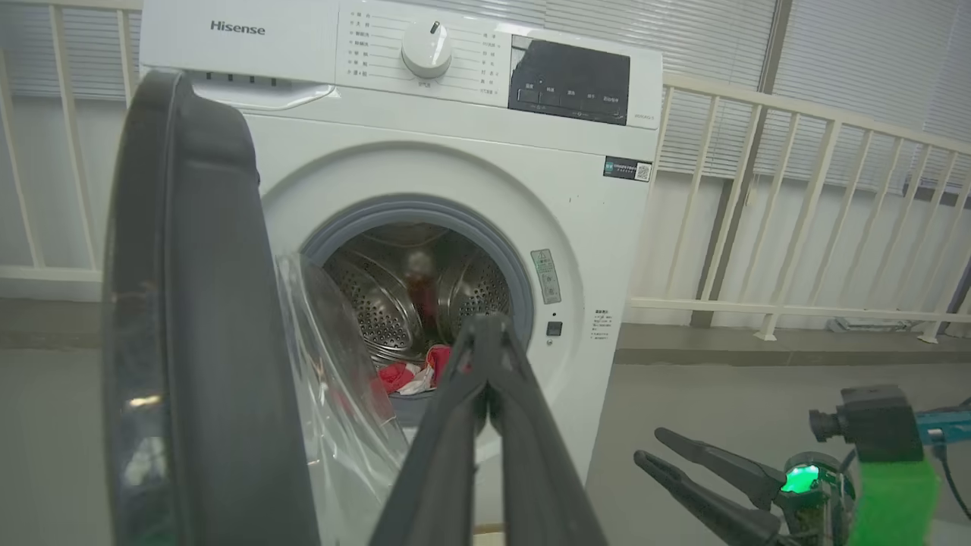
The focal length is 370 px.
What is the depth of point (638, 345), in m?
1.57
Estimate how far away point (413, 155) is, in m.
0.43
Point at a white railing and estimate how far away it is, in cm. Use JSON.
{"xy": [723, 93], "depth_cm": 135.9}
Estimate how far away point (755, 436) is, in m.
1.13
